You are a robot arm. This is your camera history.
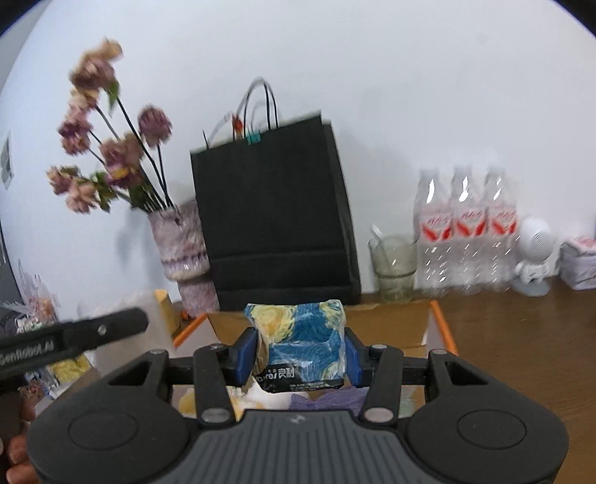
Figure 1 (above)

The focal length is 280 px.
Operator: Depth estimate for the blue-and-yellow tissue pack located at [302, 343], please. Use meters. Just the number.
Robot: 0.129
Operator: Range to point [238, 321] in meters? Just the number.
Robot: 0.400
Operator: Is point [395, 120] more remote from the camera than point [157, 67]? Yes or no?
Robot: No
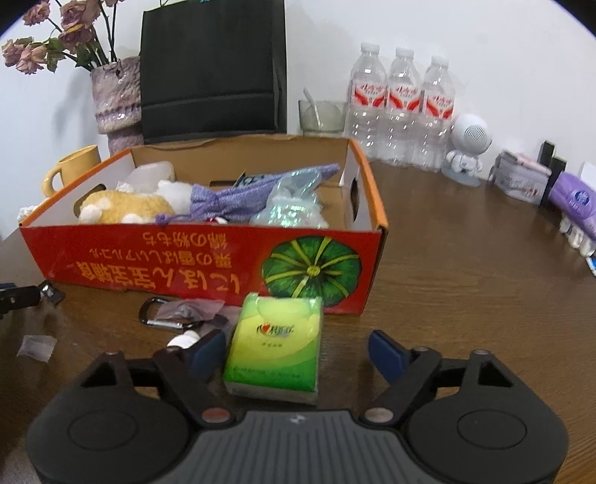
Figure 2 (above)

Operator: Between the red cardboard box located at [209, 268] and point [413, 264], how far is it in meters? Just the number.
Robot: 0.178
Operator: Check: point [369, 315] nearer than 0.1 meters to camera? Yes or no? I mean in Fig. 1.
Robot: No
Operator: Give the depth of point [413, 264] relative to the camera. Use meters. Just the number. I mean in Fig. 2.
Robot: 0.242
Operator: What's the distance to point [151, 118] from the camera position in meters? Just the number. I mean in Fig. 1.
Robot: 0.355
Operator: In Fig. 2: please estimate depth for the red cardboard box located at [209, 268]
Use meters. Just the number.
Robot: 0.172
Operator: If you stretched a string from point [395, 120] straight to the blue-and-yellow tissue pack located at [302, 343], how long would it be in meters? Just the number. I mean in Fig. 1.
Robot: 0.443
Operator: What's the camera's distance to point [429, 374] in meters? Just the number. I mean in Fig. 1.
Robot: 0.080
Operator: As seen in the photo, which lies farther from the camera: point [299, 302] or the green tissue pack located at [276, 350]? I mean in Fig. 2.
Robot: point [299, 302]
